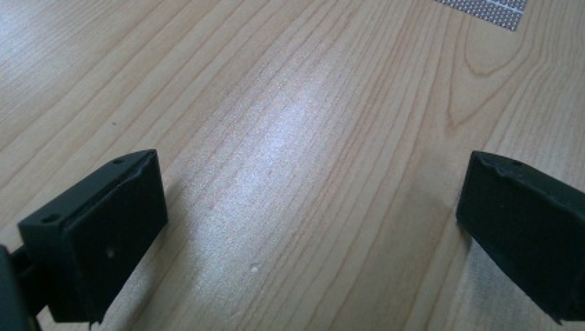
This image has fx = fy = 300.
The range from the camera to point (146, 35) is 0.125 m.
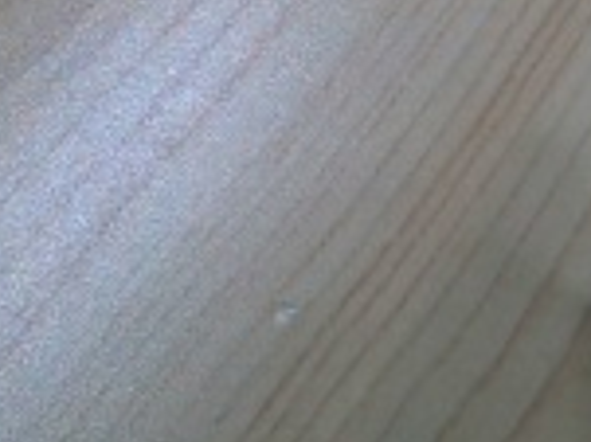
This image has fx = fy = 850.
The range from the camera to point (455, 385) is 0.100 m.
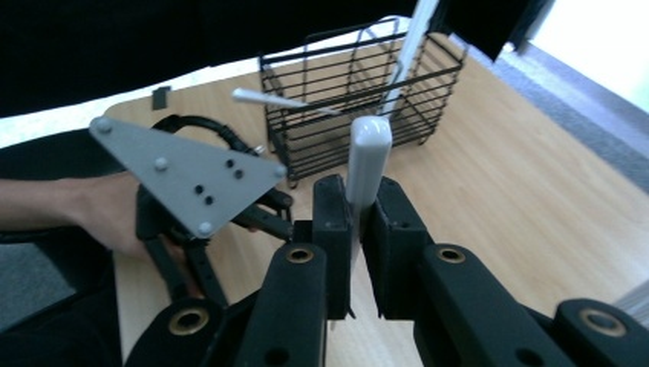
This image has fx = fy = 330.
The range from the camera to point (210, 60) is 1.268 m.
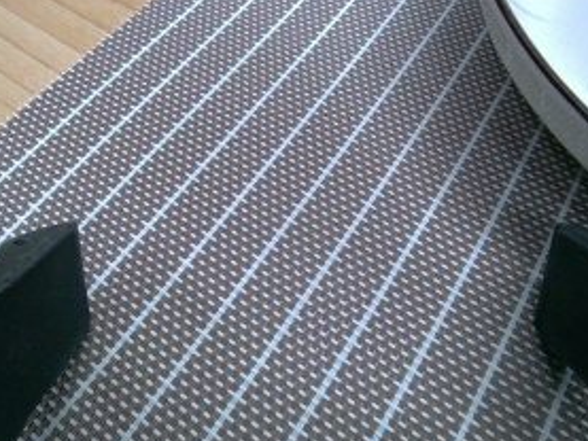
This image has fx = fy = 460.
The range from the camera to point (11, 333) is 0.061 m.
